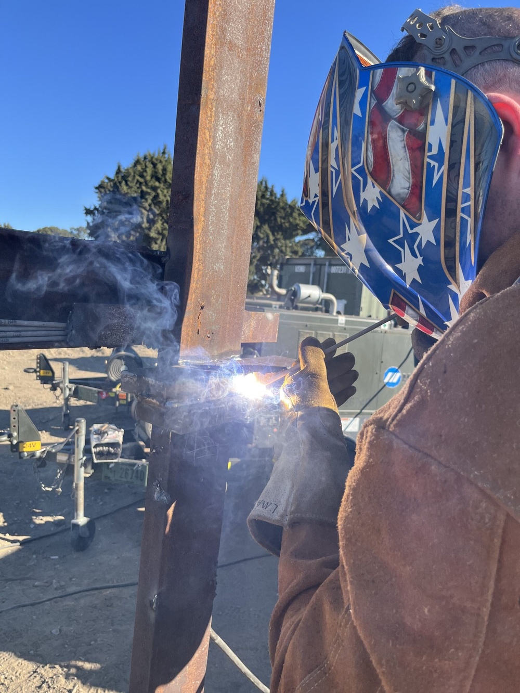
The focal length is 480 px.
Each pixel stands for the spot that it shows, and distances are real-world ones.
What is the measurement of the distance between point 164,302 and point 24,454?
459 cm

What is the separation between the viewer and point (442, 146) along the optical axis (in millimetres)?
1101

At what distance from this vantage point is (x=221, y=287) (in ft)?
4.97

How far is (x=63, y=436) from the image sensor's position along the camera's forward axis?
8.80 metres

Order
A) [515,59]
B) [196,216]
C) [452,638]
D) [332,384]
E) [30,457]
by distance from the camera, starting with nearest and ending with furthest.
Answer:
[452,638] → [515,59] → [196,216] → [332,384] → [30,457]

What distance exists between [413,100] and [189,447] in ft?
3.60

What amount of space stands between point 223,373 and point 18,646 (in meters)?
3.72

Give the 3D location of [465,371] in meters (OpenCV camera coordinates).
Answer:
(0.29, 0.04, 0.68)

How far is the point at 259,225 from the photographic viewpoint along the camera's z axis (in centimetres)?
2489

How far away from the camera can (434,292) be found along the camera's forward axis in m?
1.29

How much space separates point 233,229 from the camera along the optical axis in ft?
5.01

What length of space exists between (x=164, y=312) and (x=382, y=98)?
812mm

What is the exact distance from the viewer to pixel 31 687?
3465 mm

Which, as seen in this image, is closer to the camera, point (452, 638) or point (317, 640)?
point (452, 638)

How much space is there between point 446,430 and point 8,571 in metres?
5.32

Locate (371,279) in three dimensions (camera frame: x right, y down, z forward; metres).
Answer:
(0.35, -0.21, 1.53)

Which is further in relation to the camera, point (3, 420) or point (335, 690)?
point (3, 420)

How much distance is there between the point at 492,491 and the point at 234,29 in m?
1.37

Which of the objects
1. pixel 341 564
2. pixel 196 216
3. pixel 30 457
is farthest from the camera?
pixel 30 457

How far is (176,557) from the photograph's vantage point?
1.47m

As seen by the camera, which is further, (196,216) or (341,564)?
(196,216)

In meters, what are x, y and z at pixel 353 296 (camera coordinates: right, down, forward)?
(1.66, -0.89, 8.57)

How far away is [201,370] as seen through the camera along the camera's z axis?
1397mm
